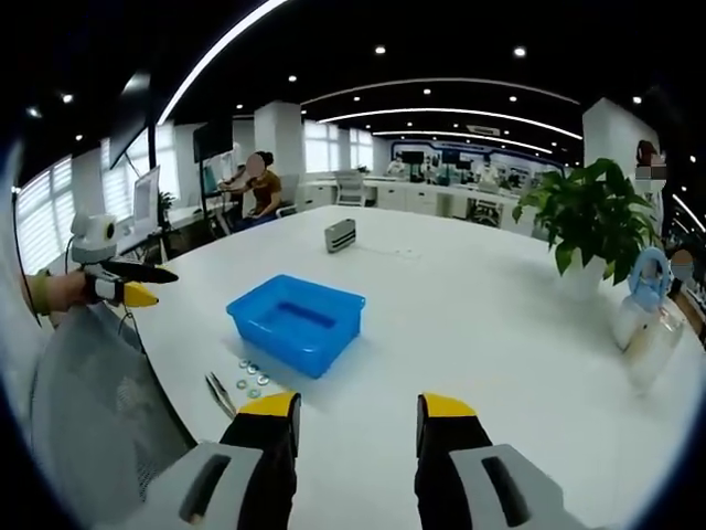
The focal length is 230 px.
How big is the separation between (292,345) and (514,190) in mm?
5288

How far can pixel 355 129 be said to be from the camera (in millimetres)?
5335

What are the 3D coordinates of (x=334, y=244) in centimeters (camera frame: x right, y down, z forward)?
(-5.4, -9.6, 59.5)

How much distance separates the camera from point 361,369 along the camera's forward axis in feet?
0.874

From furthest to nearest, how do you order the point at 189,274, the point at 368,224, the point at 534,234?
the point at 534,234, the point at 368,224, the point at 189,274

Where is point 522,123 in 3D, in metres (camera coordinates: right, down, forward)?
(3.561, -3.393, 3.134)

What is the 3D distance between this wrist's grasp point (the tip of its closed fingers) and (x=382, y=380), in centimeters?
13.7

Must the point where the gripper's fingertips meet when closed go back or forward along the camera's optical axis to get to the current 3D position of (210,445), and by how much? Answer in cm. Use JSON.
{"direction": "back", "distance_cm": 7.4}

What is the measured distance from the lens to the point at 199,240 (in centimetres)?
217.0

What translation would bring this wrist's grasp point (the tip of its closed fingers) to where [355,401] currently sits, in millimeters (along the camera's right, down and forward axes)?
(-4, 65, 99)

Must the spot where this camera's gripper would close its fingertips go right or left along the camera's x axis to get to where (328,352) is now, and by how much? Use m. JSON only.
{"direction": "left", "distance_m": 0.035}

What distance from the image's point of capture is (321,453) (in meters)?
0.170

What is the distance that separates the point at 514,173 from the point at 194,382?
5805 millimetres

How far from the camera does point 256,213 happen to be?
2.072 meters

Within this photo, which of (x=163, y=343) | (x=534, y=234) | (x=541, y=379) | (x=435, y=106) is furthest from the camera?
(x=435, y=106)

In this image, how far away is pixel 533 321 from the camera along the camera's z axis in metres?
0.320

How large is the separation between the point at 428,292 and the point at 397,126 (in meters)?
6.234

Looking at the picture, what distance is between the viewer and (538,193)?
40.3 cm

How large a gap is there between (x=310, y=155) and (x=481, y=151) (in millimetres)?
4097

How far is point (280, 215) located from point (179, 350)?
76.56 inches

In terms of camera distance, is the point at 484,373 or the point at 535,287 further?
the point at 535,287

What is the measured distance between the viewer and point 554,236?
1.155ft

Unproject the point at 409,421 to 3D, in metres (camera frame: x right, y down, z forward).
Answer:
(0.054, 0.139, 0.199)

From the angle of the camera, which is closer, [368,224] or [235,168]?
[368,224]

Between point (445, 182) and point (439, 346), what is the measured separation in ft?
17.100

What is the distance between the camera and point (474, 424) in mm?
68
